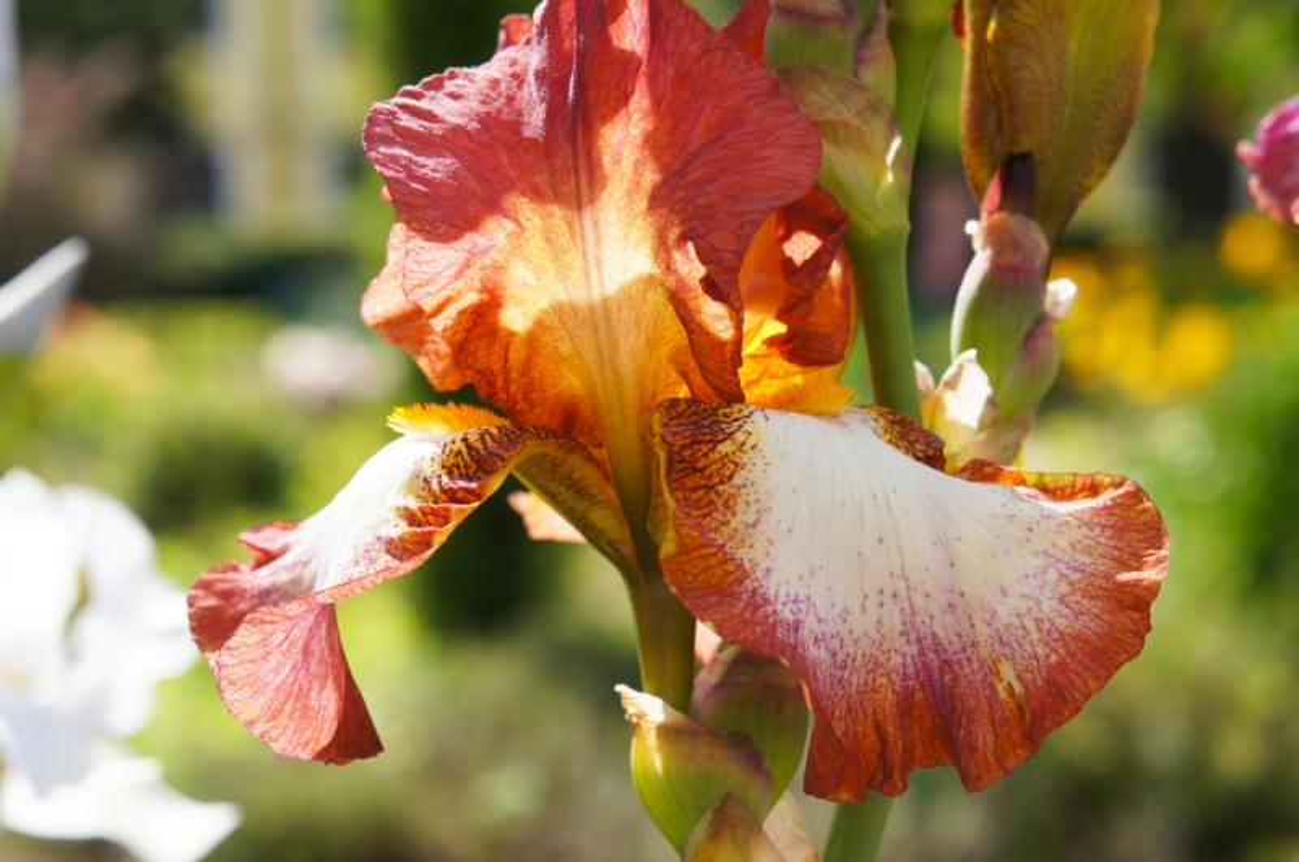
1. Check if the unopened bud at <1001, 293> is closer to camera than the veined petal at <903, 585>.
no
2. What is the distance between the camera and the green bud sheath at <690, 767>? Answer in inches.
The camera is 11.4 inches from the green bud sheath at <690, 767>.
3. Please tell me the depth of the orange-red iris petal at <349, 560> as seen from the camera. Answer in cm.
Estimated at 28.3 centimetres.
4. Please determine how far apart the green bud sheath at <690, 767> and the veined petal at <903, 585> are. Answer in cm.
About 4.5 centimetres.
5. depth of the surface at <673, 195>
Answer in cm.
28.2 centimetres from the camera.
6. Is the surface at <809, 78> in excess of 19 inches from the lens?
no
